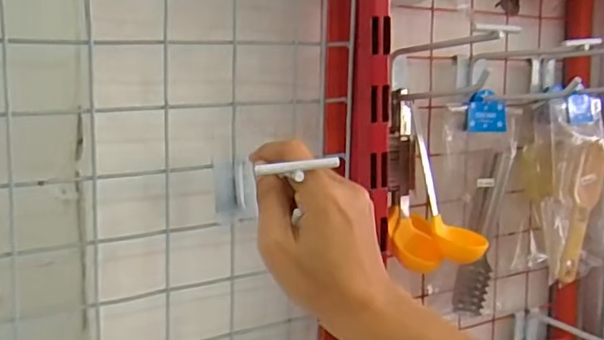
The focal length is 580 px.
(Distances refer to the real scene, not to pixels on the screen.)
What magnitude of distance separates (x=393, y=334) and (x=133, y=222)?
26.2cm

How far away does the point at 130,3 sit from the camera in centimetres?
48.8

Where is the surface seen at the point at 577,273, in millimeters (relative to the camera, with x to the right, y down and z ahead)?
(310, 118, 621)

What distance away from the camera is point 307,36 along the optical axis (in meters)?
0.521

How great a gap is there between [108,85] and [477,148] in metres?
0.371

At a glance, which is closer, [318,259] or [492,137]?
[318,259]

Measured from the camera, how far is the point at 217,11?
50.7 cm

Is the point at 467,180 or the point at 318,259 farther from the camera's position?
the point at 467,180

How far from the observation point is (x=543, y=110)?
60.9cm

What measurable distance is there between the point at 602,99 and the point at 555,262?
0.209 metres

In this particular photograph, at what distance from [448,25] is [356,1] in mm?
137

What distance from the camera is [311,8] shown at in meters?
0.515

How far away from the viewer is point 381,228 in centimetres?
51.0

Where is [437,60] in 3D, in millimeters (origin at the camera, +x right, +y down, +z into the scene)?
(148, -119, 606)

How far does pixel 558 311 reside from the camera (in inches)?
29.22

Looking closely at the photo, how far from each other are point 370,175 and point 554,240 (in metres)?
0.278

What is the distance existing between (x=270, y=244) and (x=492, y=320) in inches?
17.46

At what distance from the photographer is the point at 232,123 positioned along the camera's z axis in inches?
19.36

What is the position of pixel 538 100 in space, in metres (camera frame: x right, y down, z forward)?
(0.273, -0.080, 0.626)

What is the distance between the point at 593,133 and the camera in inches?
25.21
